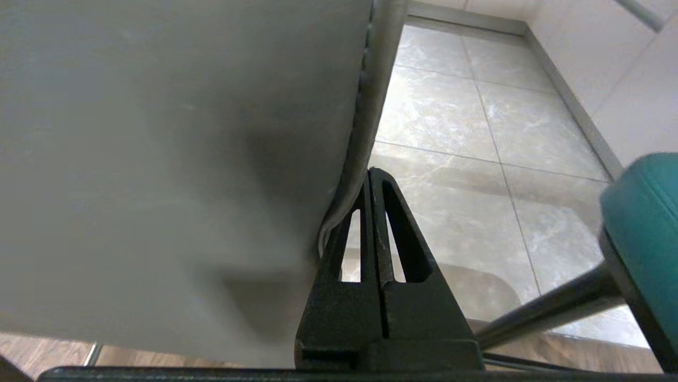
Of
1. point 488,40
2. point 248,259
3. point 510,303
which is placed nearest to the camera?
point 248,259

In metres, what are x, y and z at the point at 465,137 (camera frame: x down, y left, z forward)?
(-0.216, -0.492, 1.350)

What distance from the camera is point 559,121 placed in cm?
153.1

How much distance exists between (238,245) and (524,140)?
150.4 cm

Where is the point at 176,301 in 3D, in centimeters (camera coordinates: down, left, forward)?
(4.7, 7.2, 14.8)

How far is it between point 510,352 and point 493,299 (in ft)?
0.440

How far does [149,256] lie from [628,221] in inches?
13.76

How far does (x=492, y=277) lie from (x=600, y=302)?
59.4cm

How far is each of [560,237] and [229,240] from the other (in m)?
1.199

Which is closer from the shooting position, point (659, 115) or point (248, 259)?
point (248, 259)

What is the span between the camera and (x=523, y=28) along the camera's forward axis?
2.045 m

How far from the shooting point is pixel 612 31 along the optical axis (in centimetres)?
132.1

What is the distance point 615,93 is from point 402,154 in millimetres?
832

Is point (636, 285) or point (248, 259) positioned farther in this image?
point (636, 285)

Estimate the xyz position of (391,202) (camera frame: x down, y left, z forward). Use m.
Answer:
(0.004, -0.017, 0.121)

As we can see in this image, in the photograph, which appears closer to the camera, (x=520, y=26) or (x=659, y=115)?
(x=659, y=115)

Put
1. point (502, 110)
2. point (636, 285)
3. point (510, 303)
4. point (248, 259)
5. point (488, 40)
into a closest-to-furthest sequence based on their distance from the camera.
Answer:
1. point (248, 259)
2. point (636, 285)
3. point (510, 303)
4. point (502, 110)
5. point (488, 40)

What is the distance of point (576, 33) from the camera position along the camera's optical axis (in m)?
1.540

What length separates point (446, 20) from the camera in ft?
6.871

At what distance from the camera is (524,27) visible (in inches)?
80.06

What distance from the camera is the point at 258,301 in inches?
5.56

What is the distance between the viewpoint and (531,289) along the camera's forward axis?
36.24 inches

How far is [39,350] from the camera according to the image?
2.176 ft
